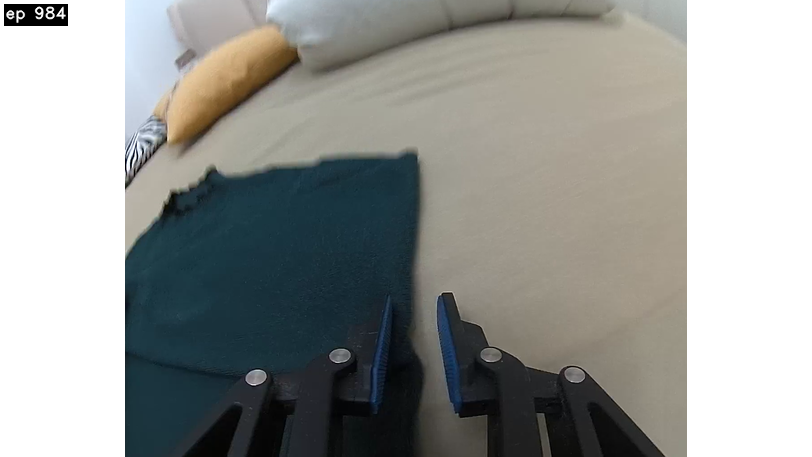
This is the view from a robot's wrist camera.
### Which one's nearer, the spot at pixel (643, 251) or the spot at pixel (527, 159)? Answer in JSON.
{"answer": "spot at pixel (643, 251)"}

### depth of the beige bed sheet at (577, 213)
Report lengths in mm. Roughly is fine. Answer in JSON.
{"answer_mm": 131}

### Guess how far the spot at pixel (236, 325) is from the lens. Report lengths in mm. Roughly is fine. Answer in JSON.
{"answer_mm": 139}

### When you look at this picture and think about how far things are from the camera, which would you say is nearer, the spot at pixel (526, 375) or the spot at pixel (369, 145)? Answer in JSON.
{"answer": "spot at pixel (526, 375)"}

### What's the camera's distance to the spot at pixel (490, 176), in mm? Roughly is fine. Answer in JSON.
{"answer_mm": 159}

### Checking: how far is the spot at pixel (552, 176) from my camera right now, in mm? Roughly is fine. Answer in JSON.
{"answer_mm": 148}

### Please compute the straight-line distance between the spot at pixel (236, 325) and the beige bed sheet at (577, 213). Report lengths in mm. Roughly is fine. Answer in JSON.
{"answer_mm": 207}

